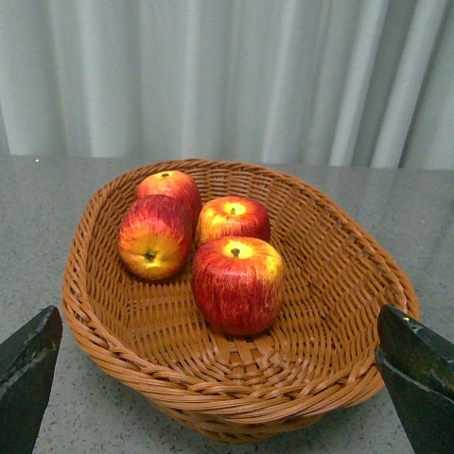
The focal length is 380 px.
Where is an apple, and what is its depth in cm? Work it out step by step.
Pixel: (237, 273)
Opposite edges: (237, 236), (237, 335)
Apparent size = 335 - 236 = 99 px
Real size ≈ 7.2 cm
Distance = focal length · real size / apparent size = 380 · 7.2 / 99 = 27.6 cm
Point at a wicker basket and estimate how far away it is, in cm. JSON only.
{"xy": [239, 390], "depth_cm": 17.7}
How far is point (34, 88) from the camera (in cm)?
64.5
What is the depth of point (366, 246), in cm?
29.9
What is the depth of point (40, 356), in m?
0.086
